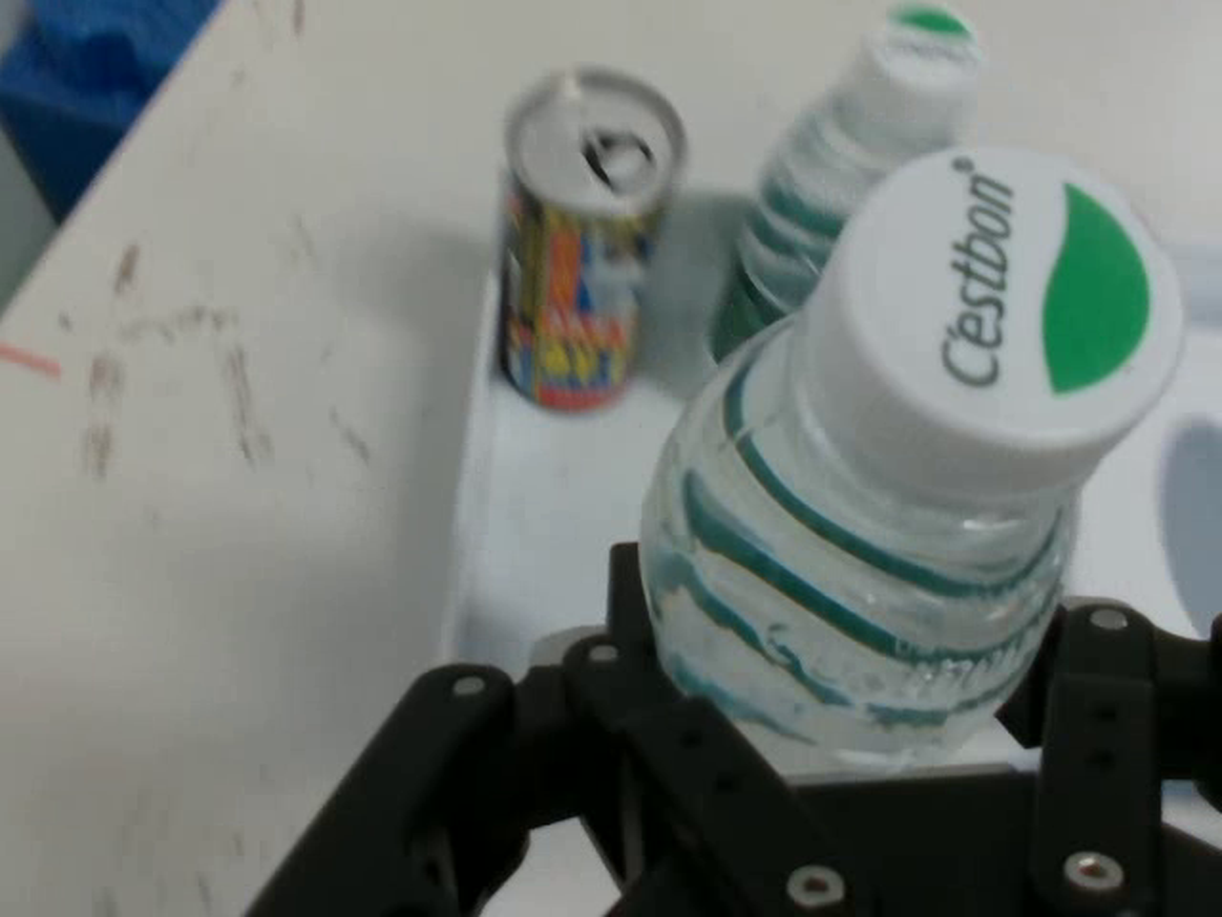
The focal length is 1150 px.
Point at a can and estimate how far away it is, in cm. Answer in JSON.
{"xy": [596, 148], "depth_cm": 33.0}
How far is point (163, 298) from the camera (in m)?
0.46
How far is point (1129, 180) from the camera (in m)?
0.54
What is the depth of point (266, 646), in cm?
40.5
